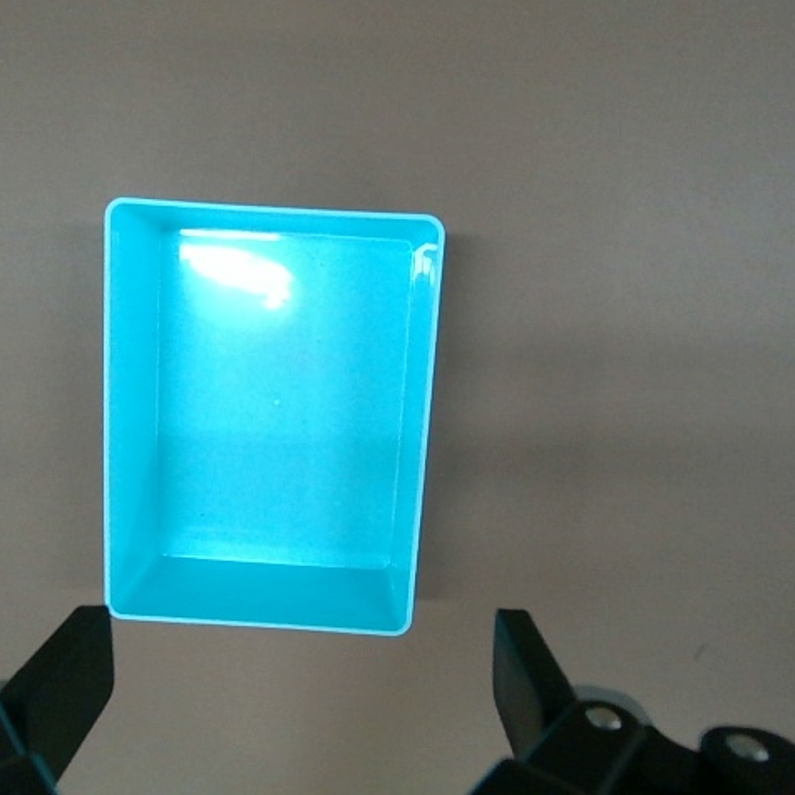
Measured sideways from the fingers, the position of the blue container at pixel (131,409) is 16.1 cm left.
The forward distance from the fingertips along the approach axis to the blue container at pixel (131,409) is 36.1 cm.
